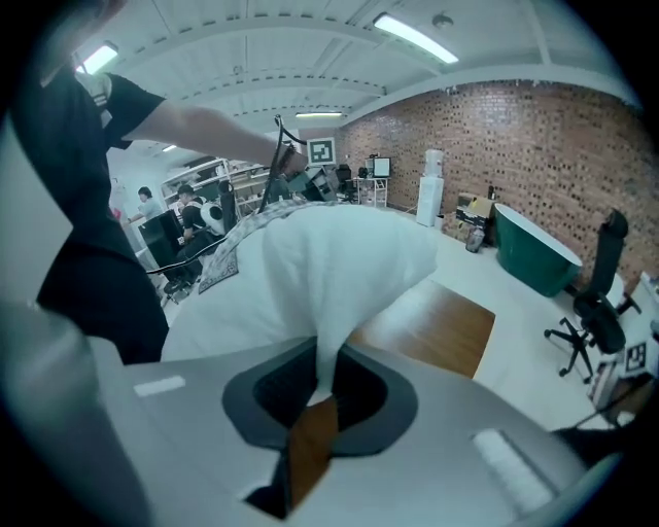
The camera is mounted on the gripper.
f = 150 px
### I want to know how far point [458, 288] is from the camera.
Maybe 50 inches.

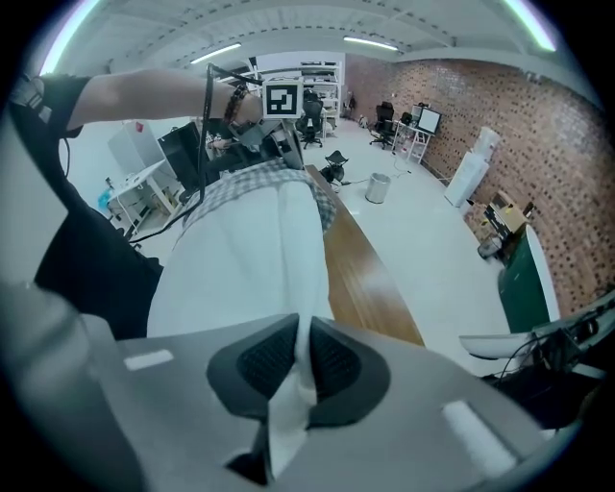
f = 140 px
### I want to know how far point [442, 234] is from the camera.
Maybe 54 inches.

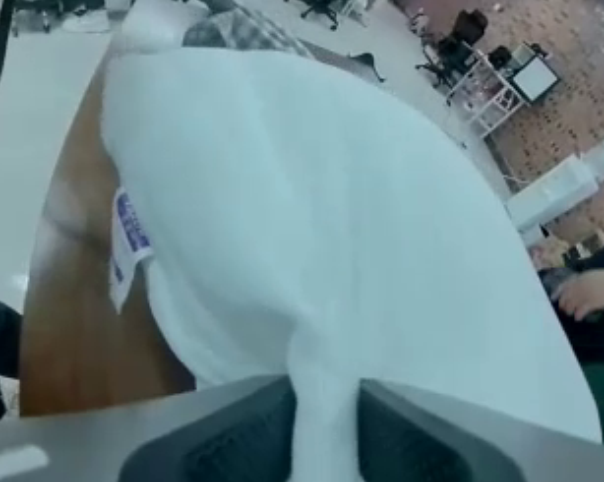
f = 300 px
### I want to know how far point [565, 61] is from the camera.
Maybe 92 inches.

